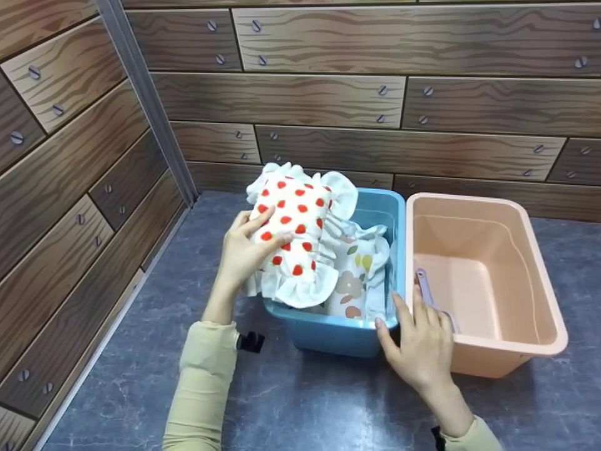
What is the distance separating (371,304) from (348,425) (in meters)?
0.217

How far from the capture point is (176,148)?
3.080 ft

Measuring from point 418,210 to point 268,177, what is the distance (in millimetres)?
335

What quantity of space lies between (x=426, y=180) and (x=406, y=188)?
0.055m

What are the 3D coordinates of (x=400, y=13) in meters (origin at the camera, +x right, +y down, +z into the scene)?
(0.181, -0.383, 0.597)

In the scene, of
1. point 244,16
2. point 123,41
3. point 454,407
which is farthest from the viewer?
point 123,41

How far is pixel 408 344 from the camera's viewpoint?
47.3 cm

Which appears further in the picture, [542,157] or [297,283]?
[542,157]

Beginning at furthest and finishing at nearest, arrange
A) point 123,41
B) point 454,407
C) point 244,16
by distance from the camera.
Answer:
point 123,41 → point 244,16 → point 454,407

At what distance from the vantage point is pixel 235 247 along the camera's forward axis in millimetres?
497

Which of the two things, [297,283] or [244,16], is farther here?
[244,16]

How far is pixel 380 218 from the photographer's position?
768mm

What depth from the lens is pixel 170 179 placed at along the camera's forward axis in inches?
38.50

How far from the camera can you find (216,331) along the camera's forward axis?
463 millimetres

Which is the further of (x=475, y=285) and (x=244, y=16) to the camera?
(x=475, y=285)

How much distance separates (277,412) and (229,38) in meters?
0.726

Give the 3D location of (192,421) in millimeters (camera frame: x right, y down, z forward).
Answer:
(-136, 247, 441)

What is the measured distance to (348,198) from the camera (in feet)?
1.983

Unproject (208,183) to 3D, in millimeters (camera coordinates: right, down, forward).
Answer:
(-272, -126, 1026)

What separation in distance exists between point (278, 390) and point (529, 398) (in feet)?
1.451

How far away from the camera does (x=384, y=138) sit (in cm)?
79.4

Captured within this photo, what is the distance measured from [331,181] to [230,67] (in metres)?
0.360

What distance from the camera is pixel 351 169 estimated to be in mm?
878
